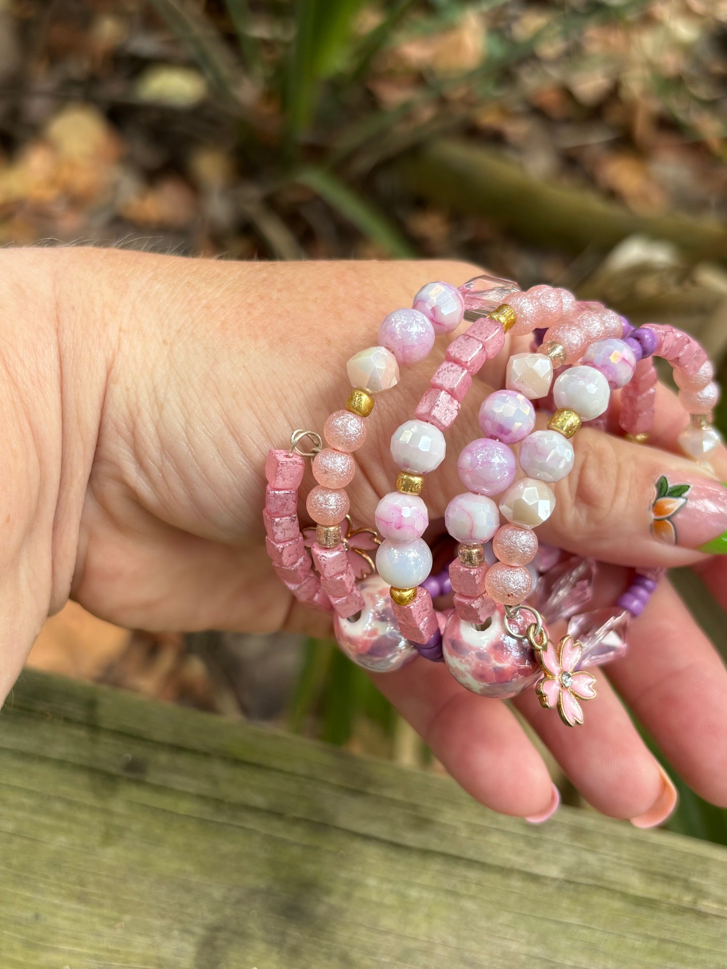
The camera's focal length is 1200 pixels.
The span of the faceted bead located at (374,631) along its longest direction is 15 millimeters.
